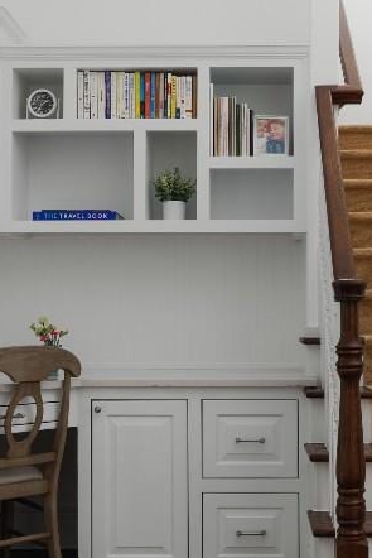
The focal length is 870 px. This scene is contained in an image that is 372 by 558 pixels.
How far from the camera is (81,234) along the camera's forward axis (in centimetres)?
390

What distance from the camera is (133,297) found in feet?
13.1

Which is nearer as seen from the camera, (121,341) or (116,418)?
(116,418)

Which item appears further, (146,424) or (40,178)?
(40,178)

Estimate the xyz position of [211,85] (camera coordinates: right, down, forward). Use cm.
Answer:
(11, -81, 369)

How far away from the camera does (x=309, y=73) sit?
11.8ft

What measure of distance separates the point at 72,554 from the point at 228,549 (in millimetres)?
847

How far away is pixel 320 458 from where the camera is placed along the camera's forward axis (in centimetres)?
282

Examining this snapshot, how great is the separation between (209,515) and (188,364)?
0.82 metres

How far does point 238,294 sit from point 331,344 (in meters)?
1.35

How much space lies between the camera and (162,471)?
3347 millimetres

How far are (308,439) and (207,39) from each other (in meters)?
1.92

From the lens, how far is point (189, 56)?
3672 mm

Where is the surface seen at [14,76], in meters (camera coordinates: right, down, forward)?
(-0.72, -0.85, 3.73)

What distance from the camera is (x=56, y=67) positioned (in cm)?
370

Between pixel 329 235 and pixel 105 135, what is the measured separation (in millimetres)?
1646

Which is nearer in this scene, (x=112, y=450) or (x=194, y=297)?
(x=112, y=450)

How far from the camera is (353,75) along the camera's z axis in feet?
12.6

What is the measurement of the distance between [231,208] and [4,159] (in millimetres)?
1016

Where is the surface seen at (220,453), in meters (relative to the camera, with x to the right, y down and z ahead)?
(0.13, 0.67, 3.34)

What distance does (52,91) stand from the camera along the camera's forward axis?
396 centimetres
